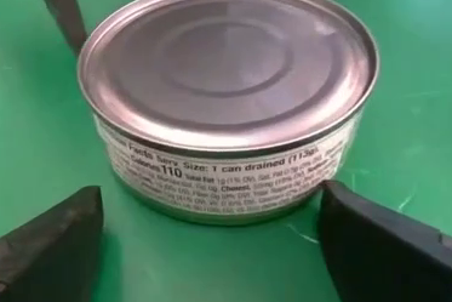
1. lateral delta fingertips to the tin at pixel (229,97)
Use cm.
right: 0.3
